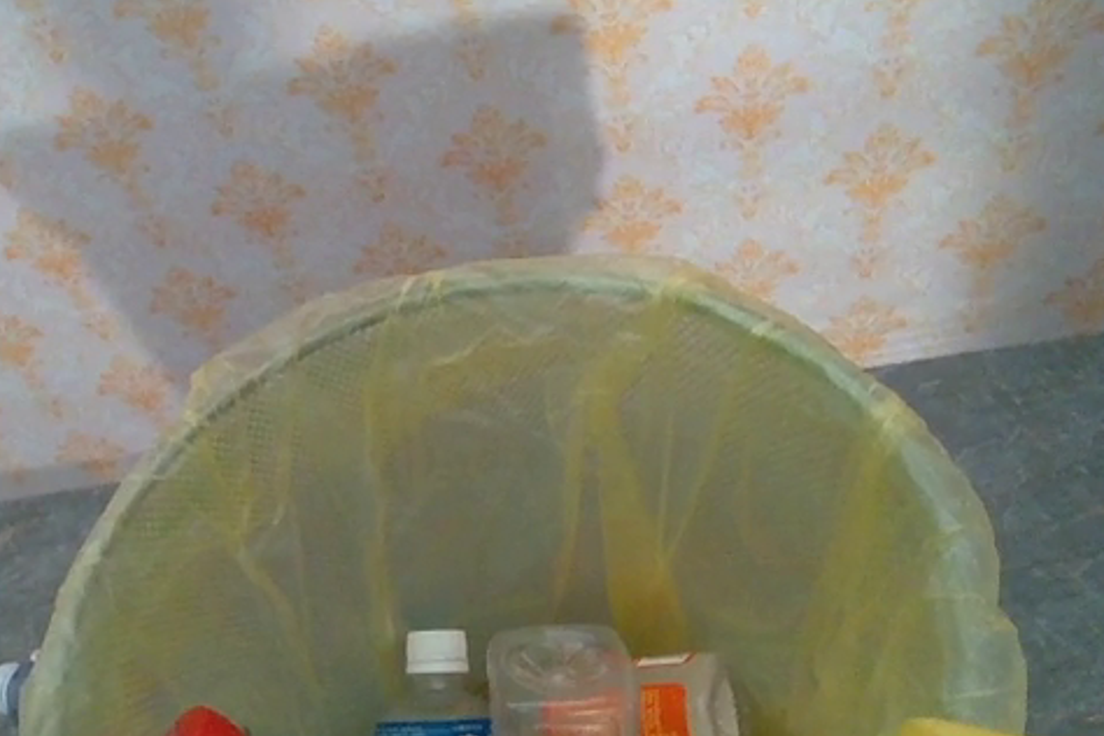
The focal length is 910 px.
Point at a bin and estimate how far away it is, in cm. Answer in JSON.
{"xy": [487, 448], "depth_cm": 38.7}
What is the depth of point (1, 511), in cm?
74.7
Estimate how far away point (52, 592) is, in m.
0.67
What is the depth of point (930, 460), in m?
0.24
